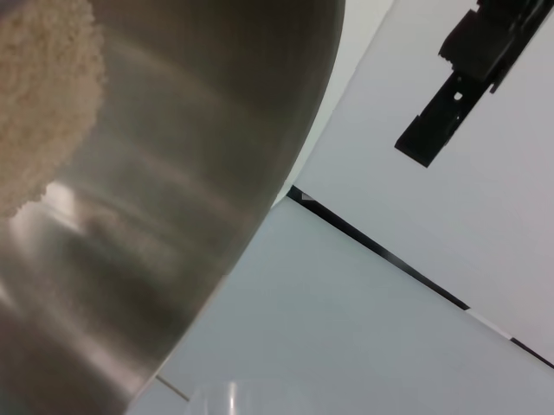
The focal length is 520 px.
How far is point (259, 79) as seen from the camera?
0.622 ft

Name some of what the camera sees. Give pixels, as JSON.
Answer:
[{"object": "bowl wall", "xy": [173, 173]}]

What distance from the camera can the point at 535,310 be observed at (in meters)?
0.737

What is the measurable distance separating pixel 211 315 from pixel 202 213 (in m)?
0.388

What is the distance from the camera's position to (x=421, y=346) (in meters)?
0.694

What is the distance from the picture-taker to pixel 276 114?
0.198 meters

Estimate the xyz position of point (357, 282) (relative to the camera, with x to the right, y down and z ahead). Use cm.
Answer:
(10.7, 10.5, 74.5)

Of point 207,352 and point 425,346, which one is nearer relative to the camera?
point 207,352

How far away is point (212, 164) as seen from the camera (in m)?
0.219

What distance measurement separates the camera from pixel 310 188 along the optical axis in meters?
0.819

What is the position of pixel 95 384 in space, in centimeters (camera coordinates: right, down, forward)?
(-7.6, 7.2, 21.6)

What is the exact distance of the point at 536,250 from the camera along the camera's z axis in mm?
704

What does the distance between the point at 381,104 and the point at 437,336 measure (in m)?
0.328

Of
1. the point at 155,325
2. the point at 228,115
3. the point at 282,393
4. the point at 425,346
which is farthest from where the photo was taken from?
the point at 425,346

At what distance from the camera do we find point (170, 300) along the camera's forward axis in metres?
0.237

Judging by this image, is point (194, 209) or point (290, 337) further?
point (290, 337)

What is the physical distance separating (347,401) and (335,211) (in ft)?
1.034
